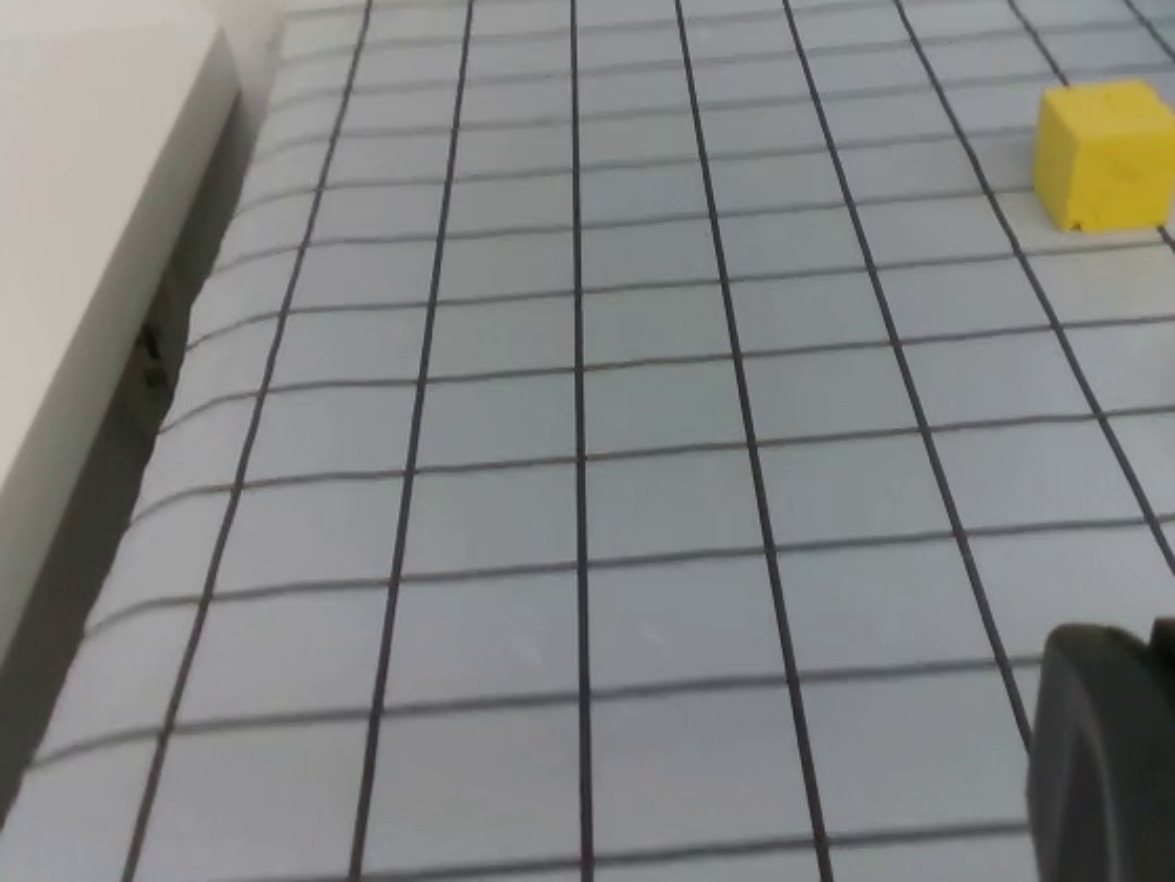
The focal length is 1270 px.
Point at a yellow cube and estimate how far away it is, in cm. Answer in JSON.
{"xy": [1108, 154], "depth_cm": 44.4}
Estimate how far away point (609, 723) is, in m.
0.315
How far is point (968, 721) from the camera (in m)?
0.309
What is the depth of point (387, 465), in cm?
39.4
